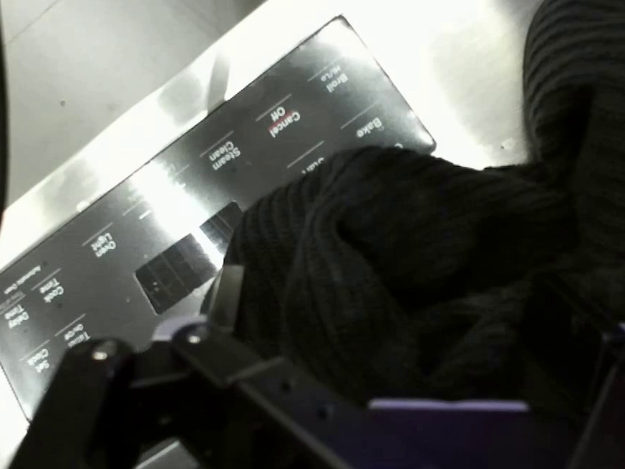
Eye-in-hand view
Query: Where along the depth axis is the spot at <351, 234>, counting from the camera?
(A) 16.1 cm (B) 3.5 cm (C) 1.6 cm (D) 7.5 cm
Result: A
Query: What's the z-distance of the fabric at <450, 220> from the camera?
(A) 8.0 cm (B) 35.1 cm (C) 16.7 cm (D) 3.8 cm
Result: C
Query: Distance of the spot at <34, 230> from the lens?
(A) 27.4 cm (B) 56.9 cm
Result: A
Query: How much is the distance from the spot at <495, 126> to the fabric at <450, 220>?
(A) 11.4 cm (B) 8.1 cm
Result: B
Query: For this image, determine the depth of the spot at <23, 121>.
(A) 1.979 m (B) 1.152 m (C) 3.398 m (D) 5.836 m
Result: B
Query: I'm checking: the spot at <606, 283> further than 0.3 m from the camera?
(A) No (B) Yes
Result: A
